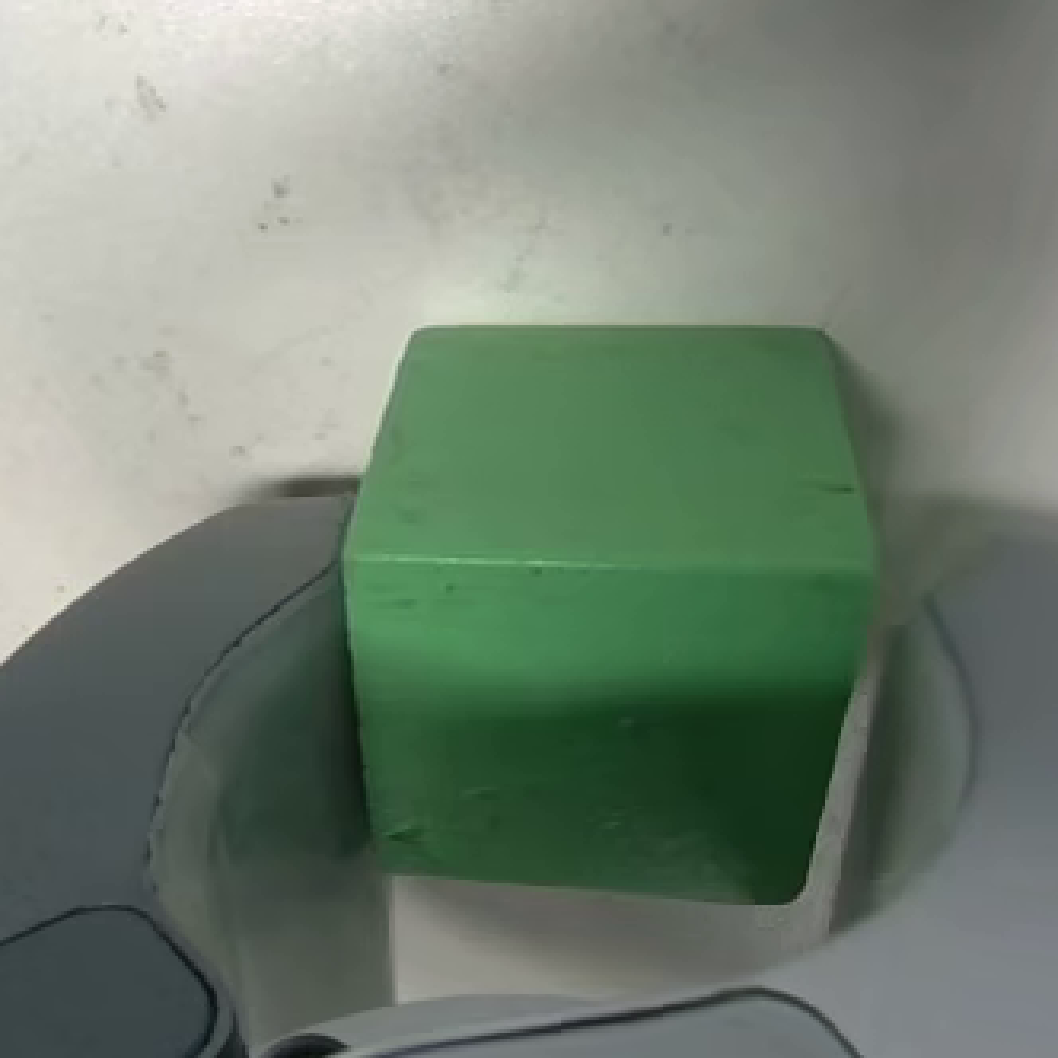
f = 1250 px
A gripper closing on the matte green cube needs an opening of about 39 millimeters.
